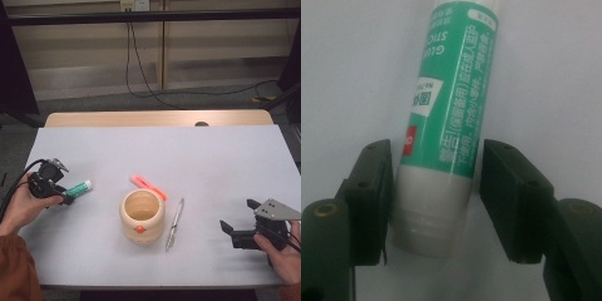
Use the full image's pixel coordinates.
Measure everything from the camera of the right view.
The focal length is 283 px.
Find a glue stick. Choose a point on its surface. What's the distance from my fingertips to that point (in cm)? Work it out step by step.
Where the fingertips would meet: at (434, 164), depth ≈ 11.4 cm
Glue stick: at (446, 137), depth ≈ 7.7 cm
Forward = object depth - fingertip depth = 7.7 - 11.4 = -3.7 cm
Right of the fingertips ≈ 0.0 cm
Down from the fingertips ≈ -0.9 cm
Straight-line distance = sqrt(forward^2 + right^2 + down^2) = sqrt((-3.7)^2 + 0.0^2 + (-0.9)^2) = 3.8 cm
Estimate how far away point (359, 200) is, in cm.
6.9
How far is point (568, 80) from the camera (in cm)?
11.6
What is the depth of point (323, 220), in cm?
6.3
